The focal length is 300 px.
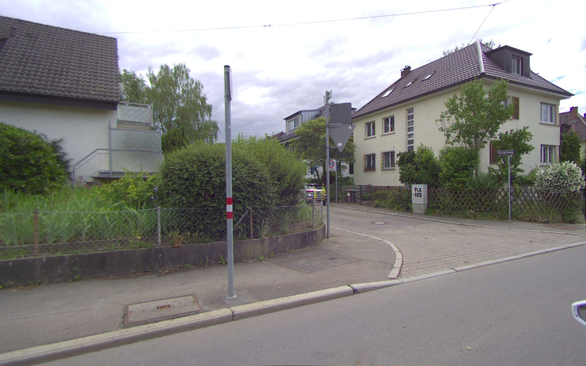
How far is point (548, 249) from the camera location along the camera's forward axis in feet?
26.0

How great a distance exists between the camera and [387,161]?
2445 centimetres

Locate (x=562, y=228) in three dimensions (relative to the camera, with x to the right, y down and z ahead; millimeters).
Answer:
(9841, 1523, 11082)

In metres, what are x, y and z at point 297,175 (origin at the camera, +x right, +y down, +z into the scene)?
(0.05, -0.23, 7.25)

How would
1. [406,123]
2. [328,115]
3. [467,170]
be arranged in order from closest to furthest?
1. [328,115]
2. [467,170]
3. [406,123]

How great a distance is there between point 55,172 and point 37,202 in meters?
2.56

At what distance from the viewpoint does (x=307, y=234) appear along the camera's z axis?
290 inches

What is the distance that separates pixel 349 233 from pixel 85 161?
457 inches

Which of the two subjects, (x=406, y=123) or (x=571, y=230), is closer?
(x=571, y=230)

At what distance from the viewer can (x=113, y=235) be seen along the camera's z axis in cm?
503

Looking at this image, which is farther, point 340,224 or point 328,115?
point 340,224

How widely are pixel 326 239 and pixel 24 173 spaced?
7.08 metres

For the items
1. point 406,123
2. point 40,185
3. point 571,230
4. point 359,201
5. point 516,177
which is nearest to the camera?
point 40,185

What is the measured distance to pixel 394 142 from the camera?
23.1 meters

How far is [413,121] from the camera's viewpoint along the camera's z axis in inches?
841

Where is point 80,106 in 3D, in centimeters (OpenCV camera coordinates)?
(-920, -325, 1288)

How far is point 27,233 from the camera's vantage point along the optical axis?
452cm

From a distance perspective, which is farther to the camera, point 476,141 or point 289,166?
point 476,141

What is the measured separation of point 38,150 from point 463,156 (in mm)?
15778

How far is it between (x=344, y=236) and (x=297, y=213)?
160cm

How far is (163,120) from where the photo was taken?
125ft

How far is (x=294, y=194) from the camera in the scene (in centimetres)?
756

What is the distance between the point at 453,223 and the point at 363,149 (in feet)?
48.9
